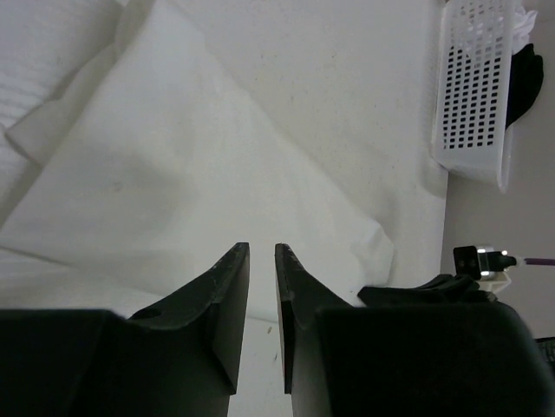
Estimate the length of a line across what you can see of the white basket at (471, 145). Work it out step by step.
Real size ≈ 10.6 cm
Edges: (439, 89), (507, 95)
Size in the image = sqrt((507 - 439)^2 + (95 - 89)^2) = 68 px
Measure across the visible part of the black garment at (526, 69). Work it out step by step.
Real size ≈ 12.9 cm
Edges: (523, 114), (529, 44)
Size in the image = sqrt((529 - 523)^2 + (114 - 44)^2) = 70 px
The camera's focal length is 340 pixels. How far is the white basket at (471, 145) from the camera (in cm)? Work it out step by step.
Distance = focal length * real size / size in the image = 340 * 10.6 / 68 = 53.0 cm
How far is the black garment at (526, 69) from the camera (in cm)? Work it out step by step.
Distance = focal length * real size / size in the image = 340 * 12.9 / 70 = 62.7 cm
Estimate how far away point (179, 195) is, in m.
0.184
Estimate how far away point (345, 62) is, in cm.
31.9
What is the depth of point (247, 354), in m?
0.238
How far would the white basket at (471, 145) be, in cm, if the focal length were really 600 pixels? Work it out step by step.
Distance = focal length * real size / size in the image = 600 * 10.6 / 68 = 93.5 cm
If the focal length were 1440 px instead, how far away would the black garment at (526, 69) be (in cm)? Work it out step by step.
Distance = focal length * real size / size in the image = 1440 * 12.9 / 70 = 265.4 cm
